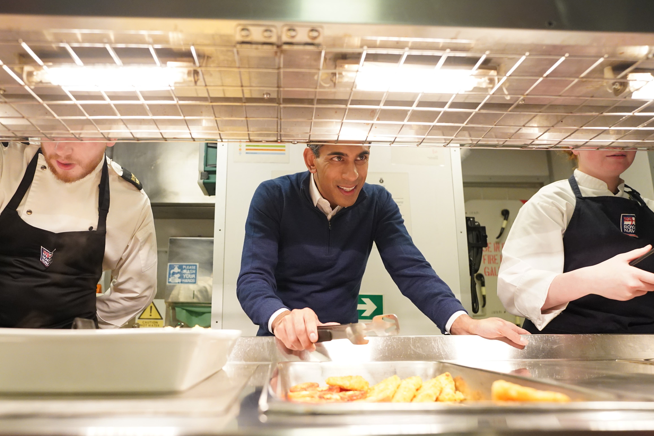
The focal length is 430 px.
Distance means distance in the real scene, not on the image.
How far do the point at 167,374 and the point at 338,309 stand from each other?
3.42 feet

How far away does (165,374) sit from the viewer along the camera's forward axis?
0.53 metres

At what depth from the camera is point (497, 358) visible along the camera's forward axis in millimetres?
1089

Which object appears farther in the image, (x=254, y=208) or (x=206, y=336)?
(x=254, y=208)

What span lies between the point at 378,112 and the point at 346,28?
280mm

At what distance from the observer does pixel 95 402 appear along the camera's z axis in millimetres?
495

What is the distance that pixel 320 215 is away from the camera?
5.16 ft

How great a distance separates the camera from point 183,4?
61 cm

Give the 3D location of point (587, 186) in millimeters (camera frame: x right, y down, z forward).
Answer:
(927, -109, 1596)

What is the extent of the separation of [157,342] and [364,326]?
2.15 feet

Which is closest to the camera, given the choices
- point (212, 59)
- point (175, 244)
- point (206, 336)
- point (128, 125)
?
point (206, 336)

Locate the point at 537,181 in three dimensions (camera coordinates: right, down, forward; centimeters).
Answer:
(205, -35, 433)

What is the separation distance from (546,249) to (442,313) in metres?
0.43

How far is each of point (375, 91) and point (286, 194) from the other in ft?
2.54

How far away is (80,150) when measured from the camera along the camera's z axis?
53.8 inches

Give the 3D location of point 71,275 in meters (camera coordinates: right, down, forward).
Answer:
(-0.83, 0.19, 1.33)

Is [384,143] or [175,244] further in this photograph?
[175,244]

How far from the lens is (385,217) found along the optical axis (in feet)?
5.39

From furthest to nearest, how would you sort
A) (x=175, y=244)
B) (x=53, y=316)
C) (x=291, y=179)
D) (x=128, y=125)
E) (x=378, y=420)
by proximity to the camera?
(x=175, y=244) → (x=291, y=179) → (x=53, y=316) → (x=128, y=125) → (x=378, y=420)

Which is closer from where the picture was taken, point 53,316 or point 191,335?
point 191,335

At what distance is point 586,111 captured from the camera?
0.95m

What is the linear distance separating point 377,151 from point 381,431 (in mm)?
2023

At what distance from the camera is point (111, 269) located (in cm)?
154
